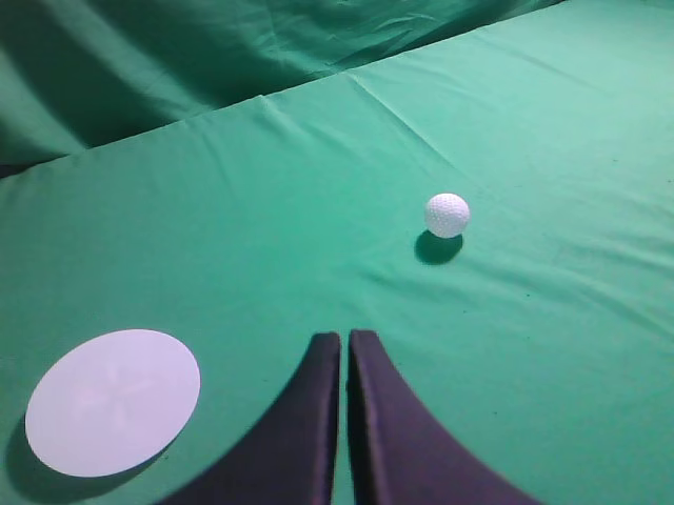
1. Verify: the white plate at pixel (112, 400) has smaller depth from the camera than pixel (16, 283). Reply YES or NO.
YES
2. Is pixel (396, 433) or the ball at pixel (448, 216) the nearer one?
pixel (396, 433)
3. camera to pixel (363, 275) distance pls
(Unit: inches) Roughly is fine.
18 inches
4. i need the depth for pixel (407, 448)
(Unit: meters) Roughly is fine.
0.07 meters
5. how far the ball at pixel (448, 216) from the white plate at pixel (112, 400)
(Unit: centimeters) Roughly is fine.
30 centimeters
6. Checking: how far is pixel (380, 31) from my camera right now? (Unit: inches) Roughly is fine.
31 inches
